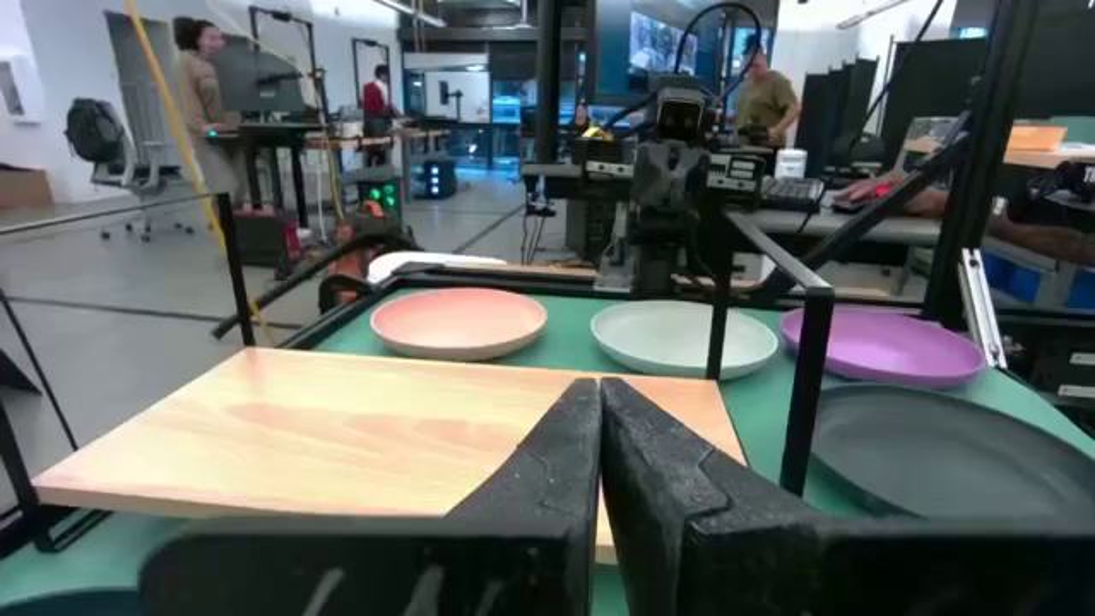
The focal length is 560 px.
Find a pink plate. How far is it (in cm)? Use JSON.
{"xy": [450, 324], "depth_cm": 62.0}
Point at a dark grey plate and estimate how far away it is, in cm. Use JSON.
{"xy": [933, 456], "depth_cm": 40.5}
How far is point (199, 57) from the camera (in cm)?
325.0
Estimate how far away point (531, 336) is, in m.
0.568
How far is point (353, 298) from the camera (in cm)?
69.5
